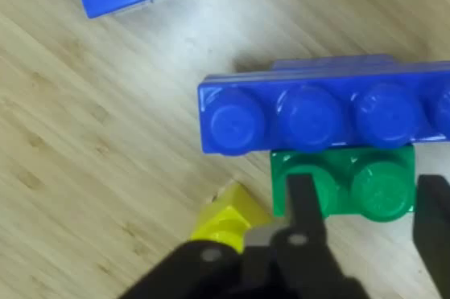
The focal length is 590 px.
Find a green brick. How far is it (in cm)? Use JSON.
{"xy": [362, 174], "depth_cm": 23.8}
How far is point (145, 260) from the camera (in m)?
0.359
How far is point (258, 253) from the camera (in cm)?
13.1
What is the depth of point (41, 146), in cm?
34.5
